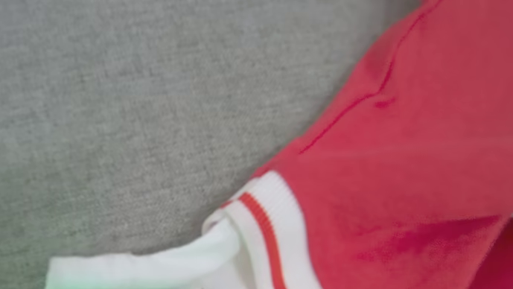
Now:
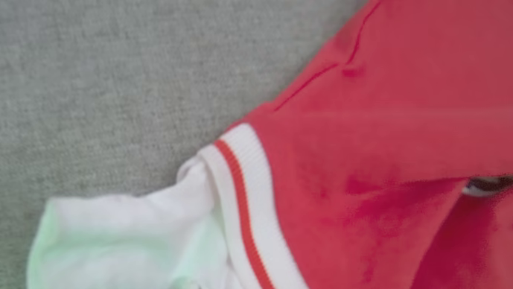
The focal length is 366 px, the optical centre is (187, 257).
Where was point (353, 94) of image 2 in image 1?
[391, 121]
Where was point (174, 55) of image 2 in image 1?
[200, 90]
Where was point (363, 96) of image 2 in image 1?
[402, 122]
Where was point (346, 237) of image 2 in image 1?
[390, 275]
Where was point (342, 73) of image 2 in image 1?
[374, 105]
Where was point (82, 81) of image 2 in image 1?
[108, 125]
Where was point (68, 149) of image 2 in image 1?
[98, 199]
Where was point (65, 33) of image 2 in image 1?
[87, 75]
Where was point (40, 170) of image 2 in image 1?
[71, 222]
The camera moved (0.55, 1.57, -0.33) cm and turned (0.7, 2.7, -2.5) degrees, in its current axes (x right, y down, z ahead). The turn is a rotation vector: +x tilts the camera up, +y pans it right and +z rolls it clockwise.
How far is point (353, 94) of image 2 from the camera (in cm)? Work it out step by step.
Match in image 1: (391, 121)
Lens distortion: small
Without the rotation = (391, 121) rotated by (-0.7, -2.7, 2.5) degrees = (374, 138)
Disparity in y = 138 − 94 = 44 px
Pixels from centre = 138 − 257 = -119 px
Depth = (focal length × move down − pixels from centre × move ahead) / disparity = (366 × 1.57 − (-119) × (-0.33)) / 44 = (574.62 − 39.27) / 44 = 535.35 / 44 = 12.2 cm
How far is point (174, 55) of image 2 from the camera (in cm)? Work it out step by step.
Match in image 1: (200, 90)
Lens distortion: small
Without the rotation = (200, 90) rotated by (-0.7, -2.7, 2.5) degrees = (190, 96)
Disparity in y = 96 − 55 = 41 px
Pixels from centre = 96 − 257 = -161 px
Depth = (focal length × move down − pixels from centre × move ahead) / disparity = (366 × 1.57 − (-161) × (-0.33)) / 41 = (574.62 − 53.13) / 41 = 521.49 / 41 = 12.7 cm
